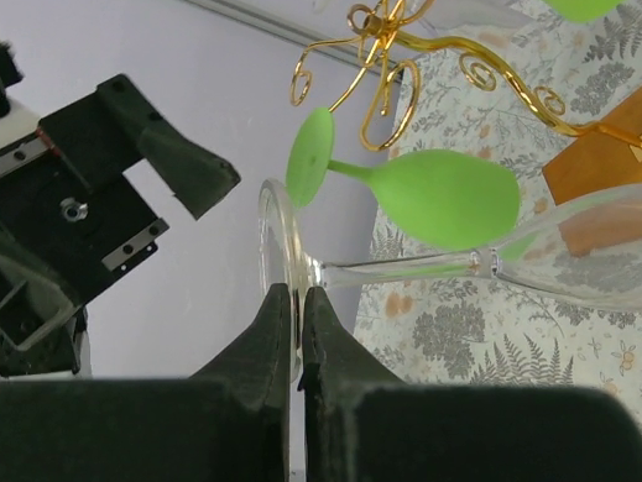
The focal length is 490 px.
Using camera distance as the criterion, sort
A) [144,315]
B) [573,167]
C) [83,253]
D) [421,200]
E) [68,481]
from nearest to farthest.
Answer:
[68,481], [83,253], [421,200], [573,167], [144,315]

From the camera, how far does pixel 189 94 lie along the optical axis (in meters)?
0.880

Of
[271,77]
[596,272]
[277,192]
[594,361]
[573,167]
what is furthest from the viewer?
[271,77]

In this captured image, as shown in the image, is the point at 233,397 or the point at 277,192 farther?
the point at 277,192

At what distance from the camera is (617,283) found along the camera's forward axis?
7.35 inches

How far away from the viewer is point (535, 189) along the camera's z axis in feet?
1.995

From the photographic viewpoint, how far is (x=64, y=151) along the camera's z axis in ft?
0.882

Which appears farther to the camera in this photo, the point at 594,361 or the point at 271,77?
the point at 271,77

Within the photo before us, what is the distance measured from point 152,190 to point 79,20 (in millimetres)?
316

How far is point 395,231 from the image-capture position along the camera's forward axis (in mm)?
885

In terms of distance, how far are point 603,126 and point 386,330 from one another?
19.52 inches

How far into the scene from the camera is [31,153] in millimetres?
265

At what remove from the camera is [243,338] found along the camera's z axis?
98 mm

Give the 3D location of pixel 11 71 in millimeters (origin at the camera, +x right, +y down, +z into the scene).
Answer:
(-179, -98, 269)

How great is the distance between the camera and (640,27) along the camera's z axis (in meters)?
0.522

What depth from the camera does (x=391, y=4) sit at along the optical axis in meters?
0.349

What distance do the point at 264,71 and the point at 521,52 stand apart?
471 mm

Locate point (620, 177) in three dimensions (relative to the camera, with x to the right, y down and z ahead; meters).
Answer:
(0.296, -0.063, 0.485)

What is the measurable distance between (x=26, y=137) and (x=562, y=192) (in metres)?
0.516

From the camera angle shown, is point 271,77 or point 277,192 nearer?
point 277,192

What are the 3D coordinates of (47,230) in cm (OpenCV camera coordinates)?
(-15.3, -0.6, 26.4)

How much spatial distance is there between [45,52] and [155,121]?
67.6 centimetres

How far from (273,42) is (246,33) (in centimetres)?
5.6
